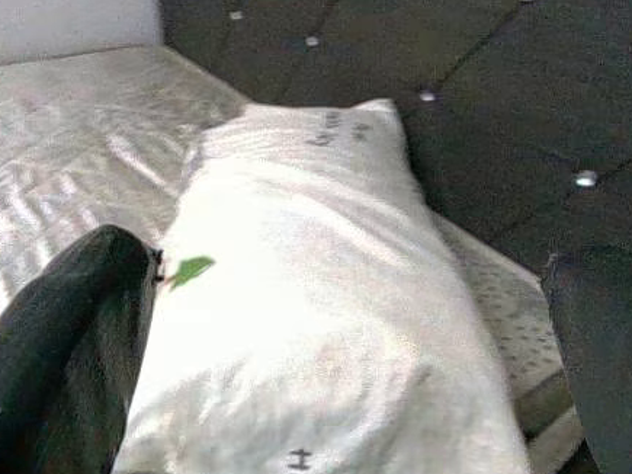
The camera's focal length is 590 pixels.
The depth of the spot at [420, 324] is 18.8 inches.
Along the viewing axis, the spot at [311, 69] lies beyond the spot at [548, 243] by 10.9 inches.
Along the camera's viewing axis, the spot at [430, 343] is 18.4 inches out.
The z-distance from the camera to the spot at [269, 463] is 18.5 inches.
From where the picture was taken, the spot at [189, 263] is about 21.4 inches away.
